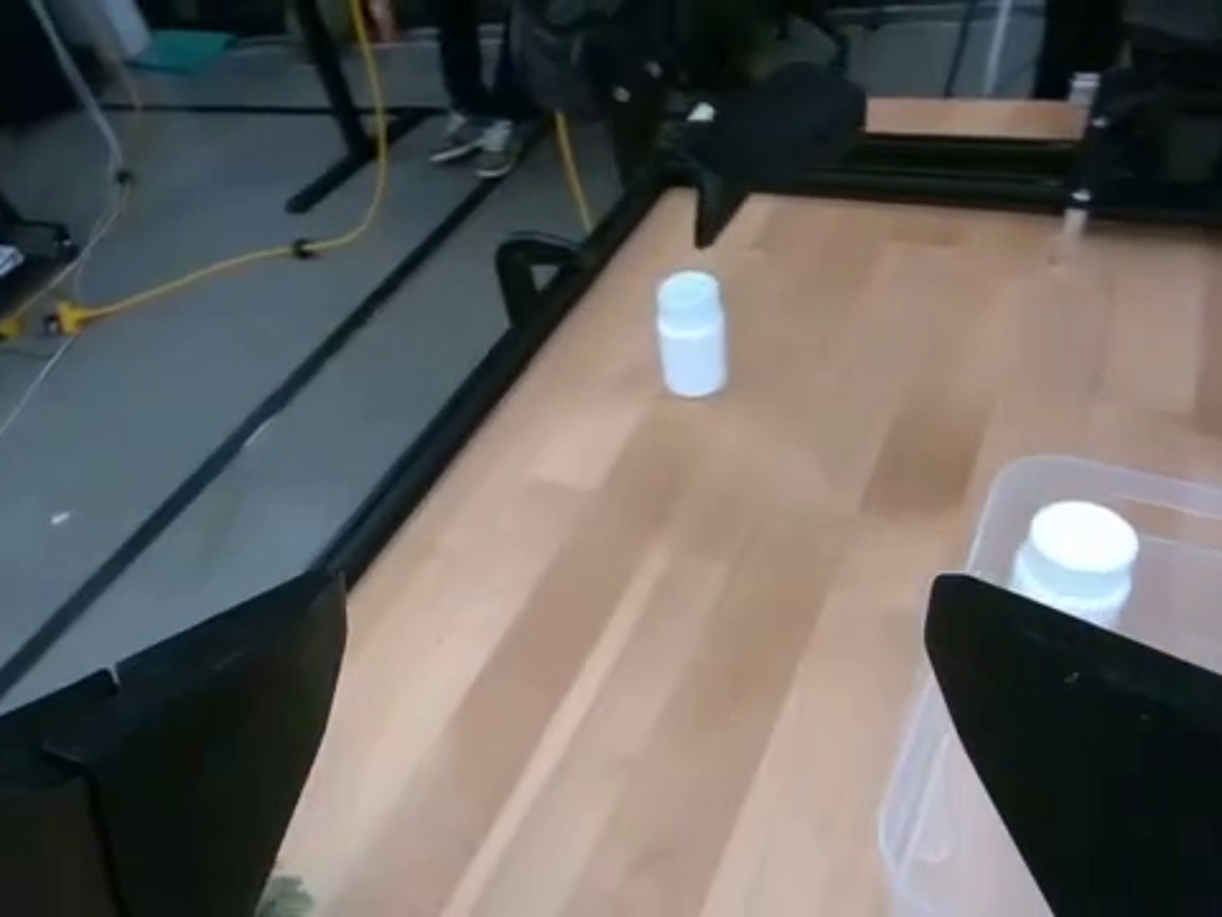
### How wide is the bottle at 691,291, so I know how far to open the claw?
(1) 3.8 cm (2) 1.7 cm
1

### distance from camera to the bottle at 691,291?
(1) 49.0 cm (2) 156.6 cm (3) 87.6 cm (4) 27.4 cm
1

